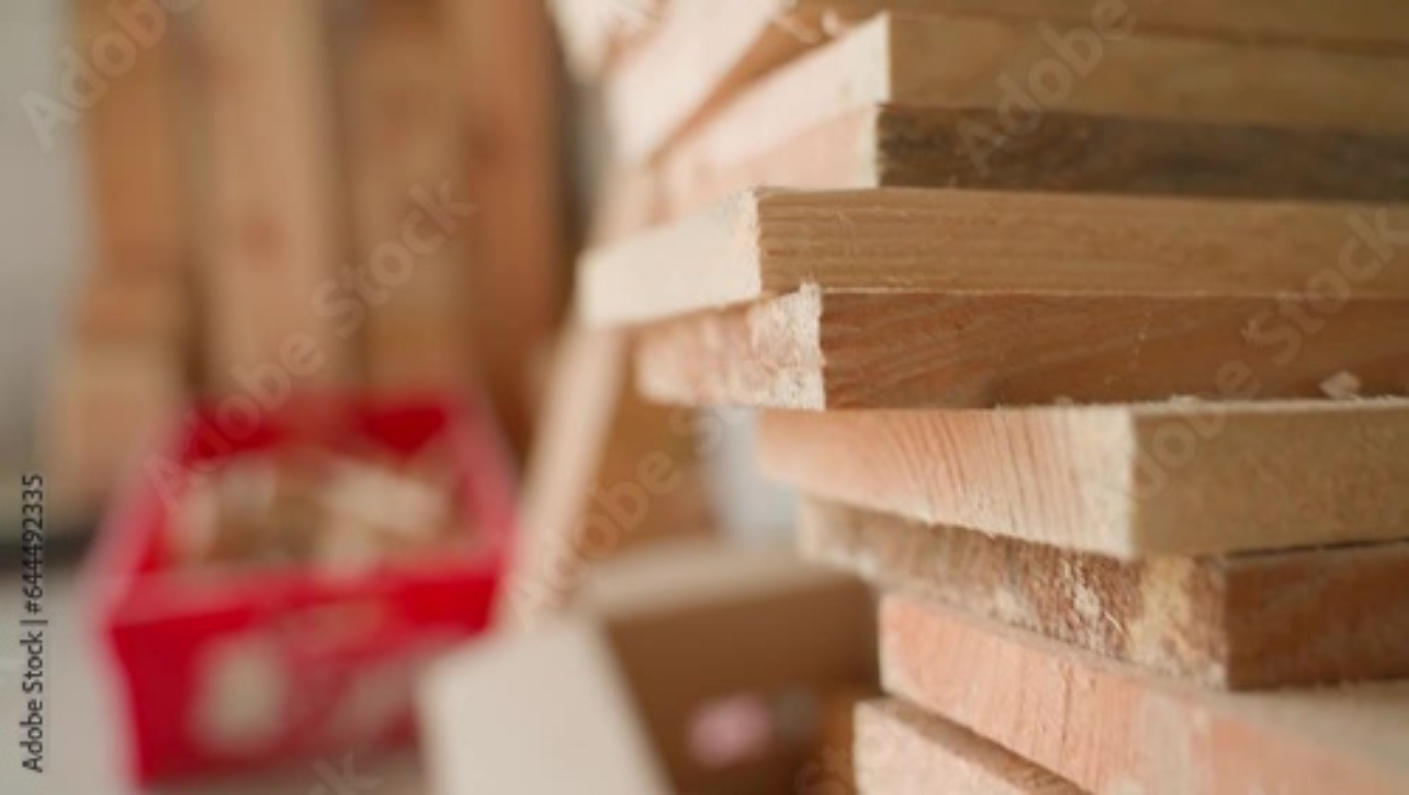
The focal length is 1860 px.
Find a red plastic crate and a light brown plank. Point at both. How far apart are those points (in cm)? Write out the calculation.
Red plastic crate: pixel (288, 613), depth ≈ 181.7 cm
Light brown plank: pixel (598, 477), depth ≈ 179.0 cm
Offset across the image ≈ 33.2 cm
Depth offset = 181.7 − 179.0 = 2.7 cm
Distance = √(offset across the image² + depth offset²) = √(33.2² + 2.7²) = 33.3 cm
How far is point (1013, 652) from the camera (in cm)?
108.7
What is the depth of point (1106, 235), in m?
1.126
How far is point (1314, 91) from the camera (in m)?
1.214
